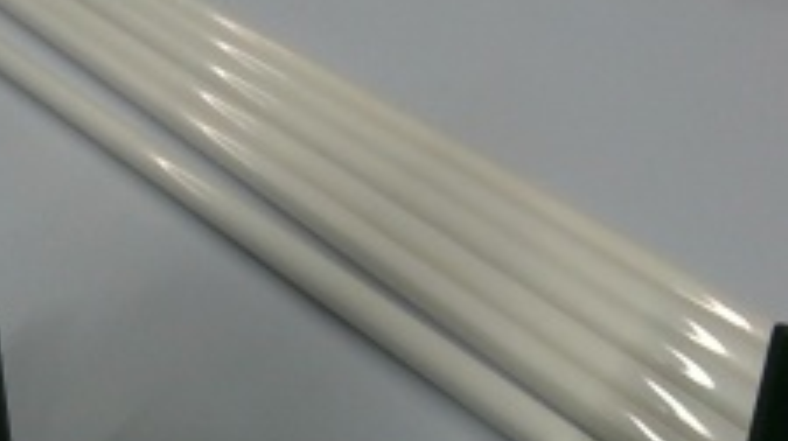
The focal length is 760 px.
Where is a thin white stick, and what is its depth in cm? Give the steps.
Pixel: (208, 120)
Opposite edges: (347, 253), (383, 201)
Span in pixels = sqrt((383 - 347)^2 + (253 - 201)^2) = 63 px
True span: about 1.2 cm
Distance = focal length * true span / span in pixels = 760 * 1.2 / 63 = 14.5 cm
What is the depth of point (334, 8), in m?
0.163
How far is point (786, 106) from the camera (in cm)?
16.5
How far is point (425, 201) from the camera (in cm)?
13.7
